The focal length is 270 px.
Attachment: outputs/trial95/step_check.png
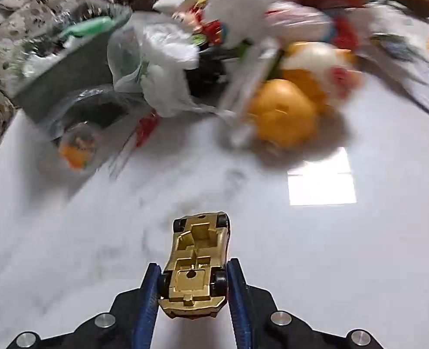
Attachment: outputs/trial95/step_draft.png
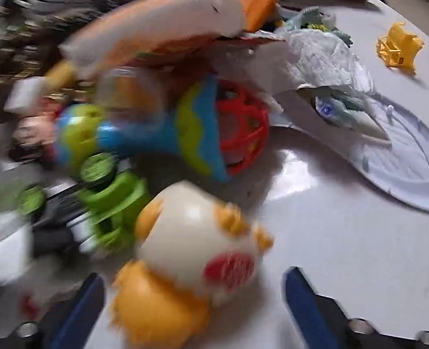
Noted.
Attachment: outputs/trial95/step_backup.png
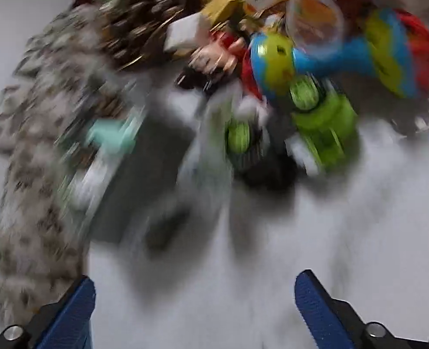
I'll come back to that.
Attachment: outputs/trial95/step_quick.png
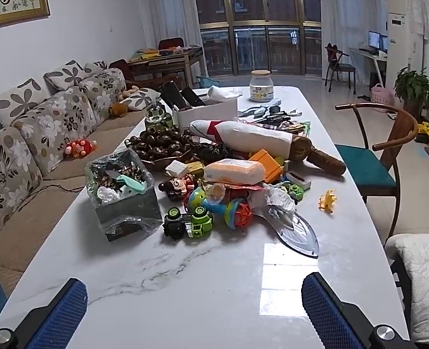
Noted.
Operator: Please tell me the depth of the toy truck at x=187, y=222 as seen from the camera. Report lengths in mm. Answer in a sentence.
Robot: Relative to the camera, the toy truck at x=187, y=222 sits at a depth of 537mm.
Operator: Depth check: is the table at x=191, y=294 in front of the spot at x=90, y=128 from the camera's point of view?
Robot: Yes
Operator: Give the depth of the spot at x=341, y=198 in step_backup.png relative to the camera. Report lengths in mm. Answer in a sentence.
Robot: Relative to the camera, the spot at x=341, y=198 in step_backup.png sits at a depth of 176mm.
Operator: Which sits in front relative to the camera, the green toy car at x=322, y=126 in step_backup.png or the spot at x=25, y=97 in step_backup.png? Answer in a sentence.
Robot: Out of the green toy car at x=322, y=126 in step_backup.png and the spot at x=25, y=97 in step_backup.png, closest to the camera is the green toy car at x=322, y=126 in step_backup.png.
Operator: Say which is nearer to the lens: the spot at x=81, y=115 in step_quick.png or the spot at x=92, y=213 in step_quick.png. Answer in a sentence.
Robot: The nearer to the camera, of the spot at x=81, y=115 in step_quick.png and the spot at x=92, y=213 in step_quick.png, is the spot at x=92, y=213 in step_quick.png.
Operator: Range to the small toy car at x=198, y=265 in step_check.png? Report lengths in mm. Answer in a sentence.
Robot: The small toy car at x=198, y=265 in step_check.png sits 112mm from the camera.
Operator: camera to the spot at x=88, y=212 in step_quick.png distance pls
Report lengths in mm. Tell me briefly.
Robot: The spot at x=88, y=212 in step_quick.png sits 649mm from the camera.
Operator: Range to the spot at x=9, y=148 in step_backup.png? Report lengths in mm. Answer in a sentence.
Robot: The depth at the spot at x=9, y=148 in step_backup.png is 1190mm.
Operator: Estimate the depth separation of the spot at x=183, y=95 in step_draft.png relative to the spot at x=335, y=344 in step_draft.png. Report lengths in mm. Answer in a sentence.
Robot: Compared with the spot at x=335, y=344 in step_draft.png, the spot at x=183, y=95 in step_draft.png is farther from the lens by 81mm.
